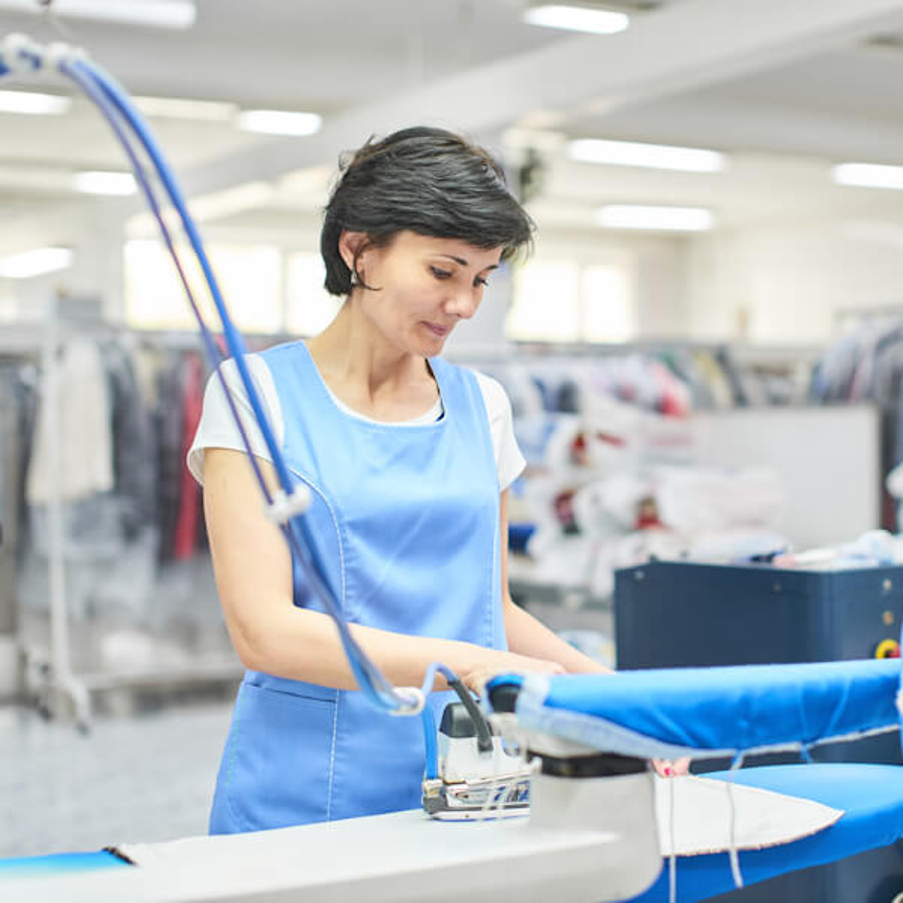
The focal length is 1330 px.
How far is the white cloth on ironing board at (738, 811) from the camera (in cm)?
127.9
